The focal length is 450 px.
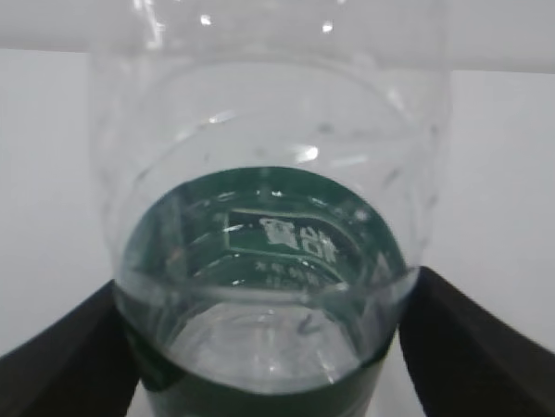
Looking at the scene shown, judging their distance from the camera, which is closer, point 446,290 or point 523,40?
point 446,290

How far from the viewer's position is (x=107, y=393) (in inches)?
3.61

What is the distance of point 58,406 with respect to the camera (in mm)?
74

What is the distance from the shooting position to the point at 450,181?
243 millimetres

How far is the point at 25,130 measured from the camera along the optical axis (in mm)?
269

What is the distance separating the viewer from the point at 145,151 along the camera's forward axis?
256mm

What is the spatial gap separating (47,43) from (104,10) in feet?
0.195

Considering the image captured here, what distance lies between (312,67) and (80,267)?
0.753ft

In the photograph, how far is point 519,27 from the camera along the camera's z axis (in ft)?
1.139

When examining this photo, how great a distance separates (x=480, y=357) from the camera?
8.2cm

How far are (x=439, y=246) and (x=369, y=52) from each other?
0.213m

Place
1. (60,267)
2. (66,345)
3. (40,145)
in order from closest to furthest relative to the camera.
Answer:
1. (66,345)
2. (60,267)
3. (40,145)

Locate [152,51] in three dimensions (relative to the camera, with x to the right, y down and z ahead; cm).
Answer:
(-10.0, -12.5, 35.8)

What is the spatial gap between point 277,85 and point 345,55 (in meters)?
0.080

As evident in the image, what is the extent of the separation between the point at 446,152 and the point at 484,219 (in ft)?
0.184

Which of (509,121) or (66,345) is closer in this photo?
(66,345)

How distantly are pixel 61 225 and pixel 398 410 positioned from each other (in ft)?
0.530

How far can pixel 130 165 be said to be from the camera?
24.6 centimetres

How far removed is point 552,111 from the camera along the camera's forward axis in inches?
11.83

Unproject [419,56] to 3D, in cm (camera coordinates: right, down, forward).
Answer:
(11.5, -12.3, 36.5)

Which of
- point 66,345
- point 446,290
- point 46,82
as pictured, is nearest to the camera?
point 66,345

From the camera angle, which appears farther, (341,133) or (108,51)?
(108,51)

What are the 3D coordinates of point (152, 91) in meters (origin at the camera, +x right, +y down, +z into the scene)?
(-0.086, -0.080, 0.309)
